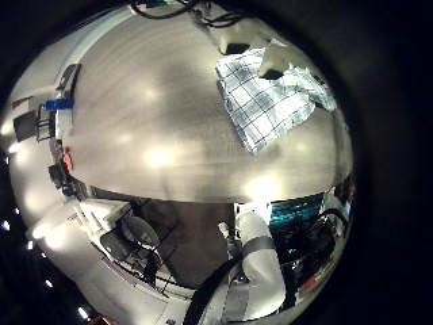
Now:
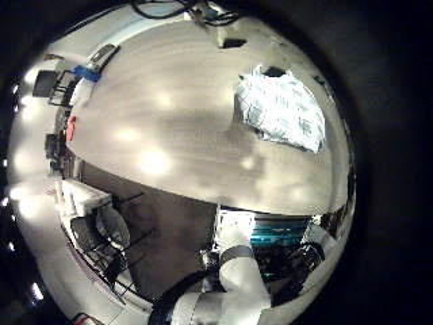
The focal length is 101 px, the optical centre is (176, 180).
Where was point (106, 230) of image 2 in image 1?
[134, 236]
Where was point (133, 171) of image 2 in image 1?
[143, 188]
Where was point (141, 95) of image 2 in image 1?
[121, 109]
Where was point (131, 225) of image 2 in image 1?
[156, 223]
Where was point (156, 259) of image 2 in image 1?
[187, 248]
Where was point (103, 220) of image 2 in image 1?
[129, 227]
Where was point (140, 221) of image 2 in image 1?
[163, 217]
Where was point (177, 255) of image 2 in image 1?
[206, 240]
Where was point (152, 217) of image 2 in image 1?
[173, 211]
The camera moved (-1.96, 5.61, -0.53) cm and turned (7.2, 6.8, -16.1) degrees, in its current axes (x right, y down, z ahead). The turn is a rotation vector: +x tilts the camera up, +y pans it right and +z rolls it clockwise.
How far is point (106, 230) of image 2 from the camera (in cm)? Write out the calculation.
Match in image 1: (134, 236)
Lens distortion: too large to triangulate
Estimated depth: about 103.0 cm
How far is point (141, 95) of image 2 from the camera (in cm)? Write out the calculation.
Match in image 1: (121, 109)
Lens distortion: too large to triangulate
Estimated depth: about 27.5 cm
